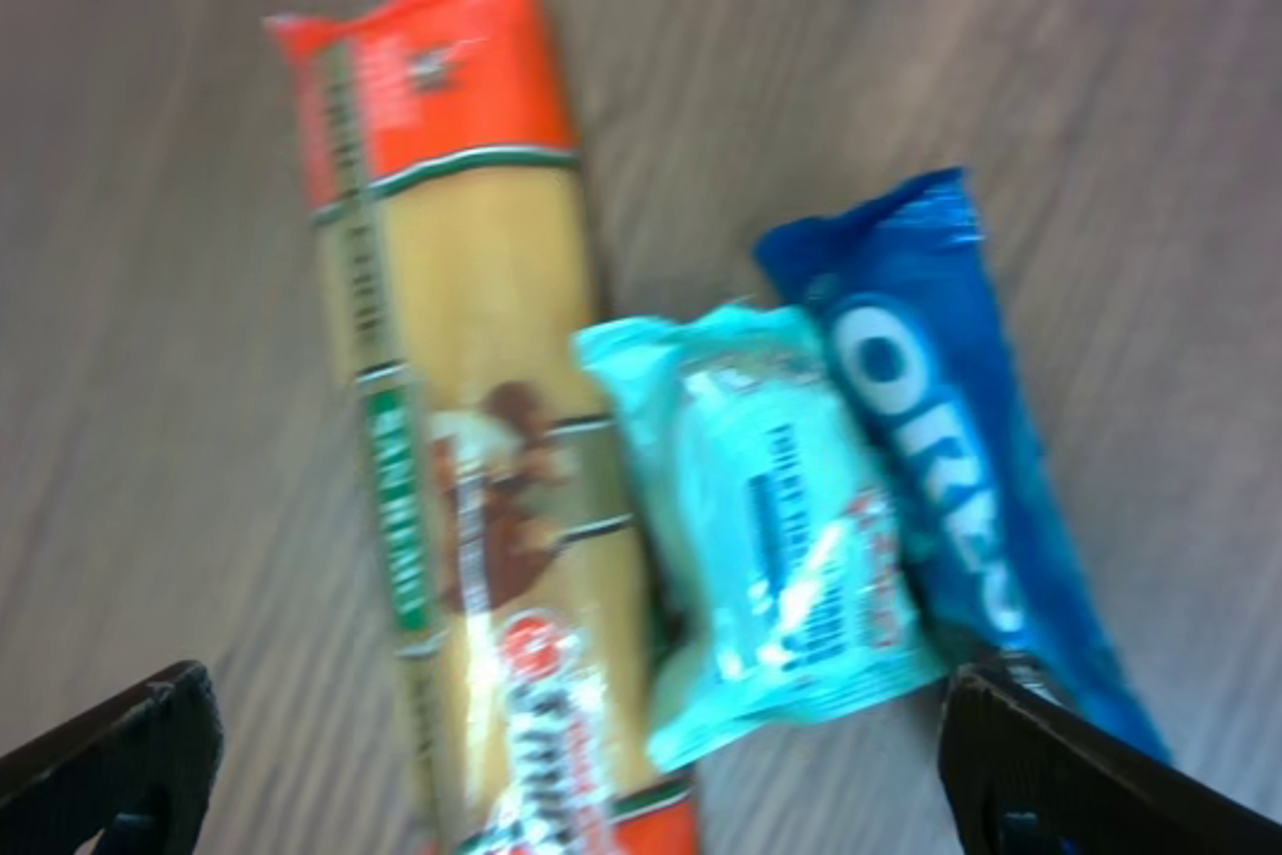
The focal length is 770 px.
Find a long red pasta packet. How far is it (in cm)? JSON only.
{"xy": [430, 115], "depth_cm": 21.4}
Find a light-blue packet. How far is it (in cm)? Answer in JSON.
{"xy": [758, 485], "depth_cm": 18.9}
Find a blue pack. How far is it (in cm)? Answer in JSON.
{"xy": [874, 264], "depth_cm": 19.8}
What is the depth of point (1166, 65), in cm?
22.0
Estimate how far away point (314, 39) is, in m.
0.233
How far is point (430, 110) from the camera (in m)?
0.214
